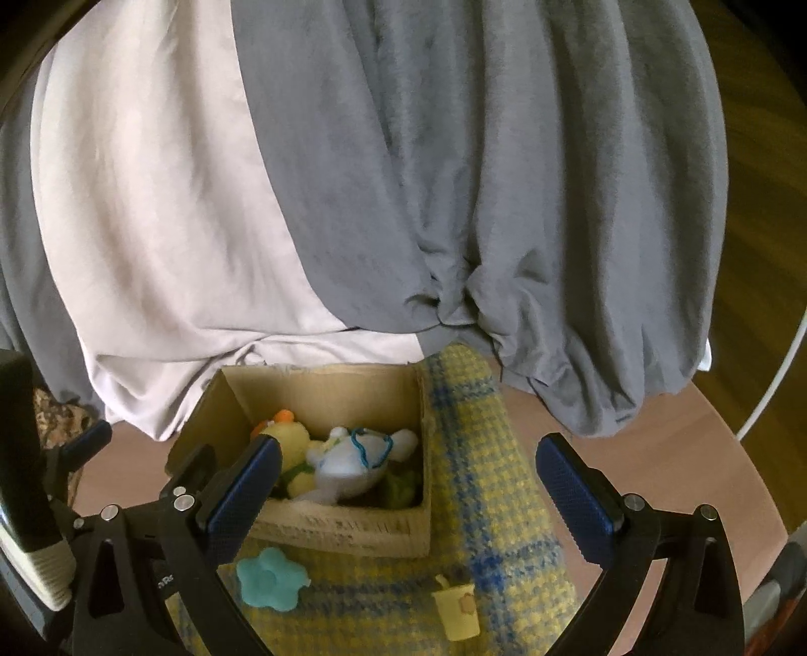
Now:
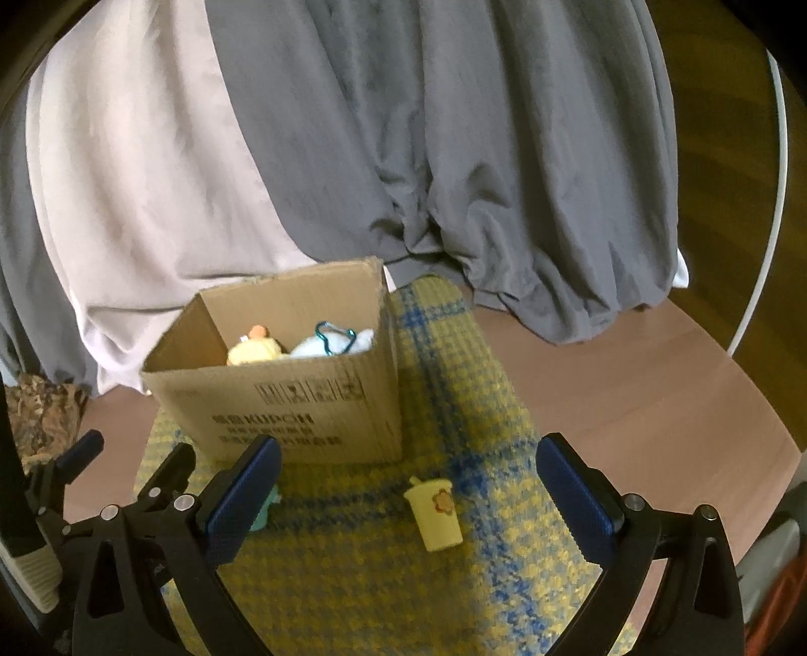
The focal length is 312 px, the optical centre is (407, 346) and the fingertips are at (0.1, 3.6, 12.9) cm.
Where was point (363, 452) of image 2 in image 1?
[393, 551]
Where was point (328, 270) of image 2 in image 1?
[367, 371]
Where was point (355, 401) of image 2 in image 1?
[399, 534]
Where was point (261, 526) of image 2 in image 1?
[290, 606]
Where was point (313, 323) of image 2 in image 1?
[345, 414]
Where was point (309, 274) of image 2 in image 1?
[347, 372]
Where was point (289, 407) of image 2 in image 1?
[332, 529]
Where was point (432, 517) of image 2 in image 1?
[455, 615]
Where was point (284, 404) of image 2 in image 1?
[327, 528]
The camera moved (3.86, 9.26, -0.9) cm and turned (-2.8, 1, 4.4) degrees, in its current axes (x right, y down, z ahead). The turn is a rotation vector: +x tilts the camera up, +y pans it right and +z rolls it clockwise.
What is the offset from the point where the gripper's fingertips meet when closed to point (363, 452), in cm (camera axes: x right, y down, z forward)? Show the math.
In image 1: (393, 551)
Lens distortion: too large to triangulate
Depth ≈ 27.4 cm
Right of the camera ≈ -4.1 cm
Down from the camera ≈ 9.7 cm
Offset = (right, down, depth) − fingertips = (-4.1, 9.7, 27.4) − (0.1, 3.6, 12.9) = (-4.2, 6.1, 14.5) cm
Between the fingers? no
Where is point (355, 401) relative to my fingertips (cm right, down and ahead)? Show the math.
In image 1: (399, 534)
Lens distortion: too large to triangulate
Depth ≈ 22.3 cm
Right of the camera = (x − centre x) × depth / focal length = (355 − 407) × 22.3 / 312 = -3.7 cm
Down from the camera = (y − centre y) × depth / focal length = (401 − 346) × 22.3 / 312 = 3.9 cm
Offset = (right, down, depth) − fingertips = (-3.7, 3.9, 22.3) − (0.1, 3.6, 12.9) = (-3.8, 0.3, 9.4) cm
Between the fingers? no
